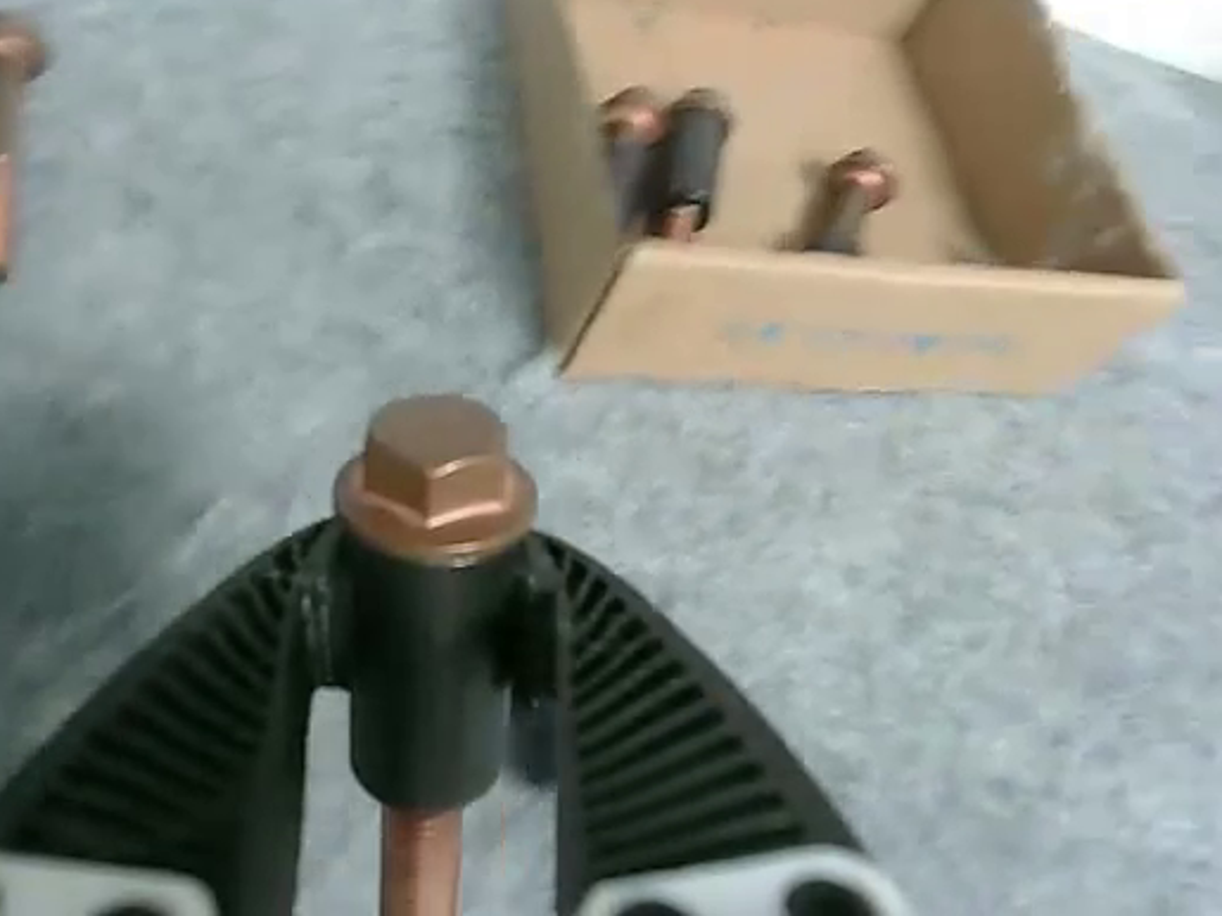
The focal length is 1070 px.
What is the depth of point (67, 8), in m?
0.306
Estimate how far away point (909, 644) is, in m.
0.256
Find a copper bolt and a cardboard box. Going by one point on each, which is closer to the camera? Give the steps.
Copper bolt: at (5, 51), depth ≈ 27.6 cm
Cardboard box: at (850, 20), depth ≈ 38.1 cm
Compare the depths: 27.6 < 38.1
Answer: copper bolt
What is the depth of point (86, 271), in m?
0.257
